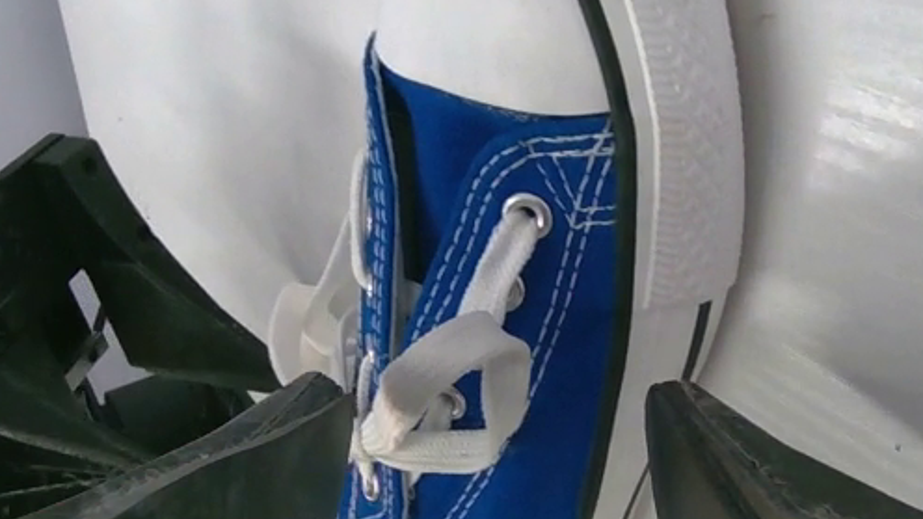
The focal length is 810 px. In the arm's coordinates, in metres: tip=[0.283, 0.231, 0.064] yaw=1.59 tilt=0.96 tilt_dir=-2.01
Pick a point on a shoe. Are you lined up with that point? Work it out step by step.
Shoe: at (527, 313)
Spot straight below the gripper: (644, 322)
Error right in the picture ≈ -0.018 m
Error up in the picture ≈ 0.000 m
Picture right, in the arm's axes = (cos(yaw), sin(yaw)) = (cos(1.59), sin(1.59)) = (-0.019, 1.000)
Picture up, in the arm's axes = (-sin(yaw), cos(yaw)) = (-1.000, -0.019)
Move = error right × picture right + error up × picture up = -0.018 × (-0.019, 1.000) + 0.000 × (-1.000, -0.019) = (0.000, -0.018) m
New position = tip + move = (0.283, 0.231) + (0.000, -0.018) = (0.283, 0.213) m
Distance to move = √(0.000² + (-0.018)²) = 0.018 m
Lined up (within 0.02 m)? 0.018 < 0.02, so yes
